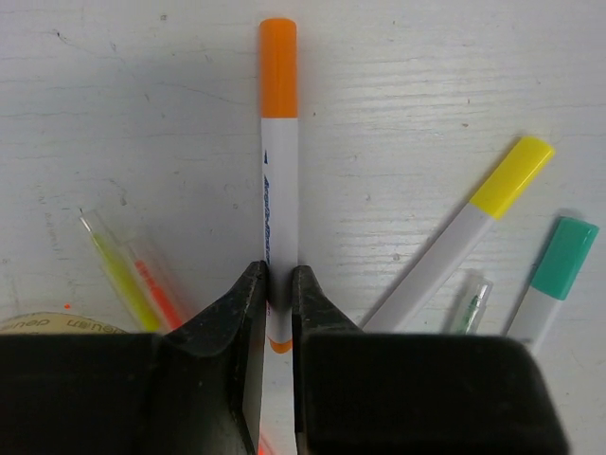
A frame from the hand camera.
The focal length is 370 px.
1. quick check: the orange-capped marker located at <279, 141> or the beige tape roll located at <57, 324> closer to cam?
the orange-capped marker
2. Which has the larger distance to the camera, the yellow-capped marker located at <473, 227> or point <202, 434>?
the yellow-capped marker located at <473, 227>
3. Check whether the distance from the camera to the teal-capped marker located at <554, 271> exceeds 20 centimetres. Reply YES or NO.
NO
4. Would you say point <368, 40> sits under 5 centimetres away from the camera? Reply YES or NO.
NO
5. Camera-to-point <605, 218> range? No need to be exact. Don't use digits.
fourteen centimetres
